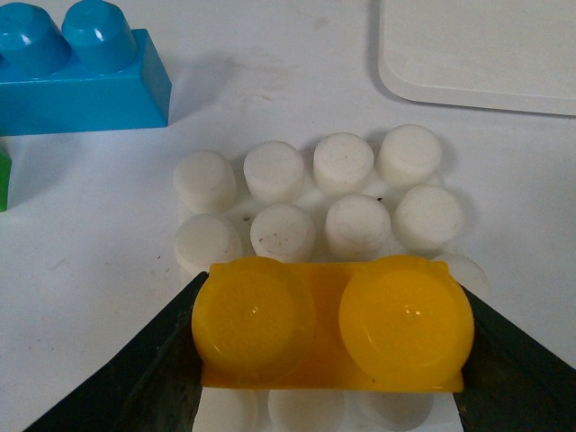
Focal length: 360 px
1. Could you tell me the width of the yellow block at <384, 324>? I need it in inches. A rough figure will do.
1
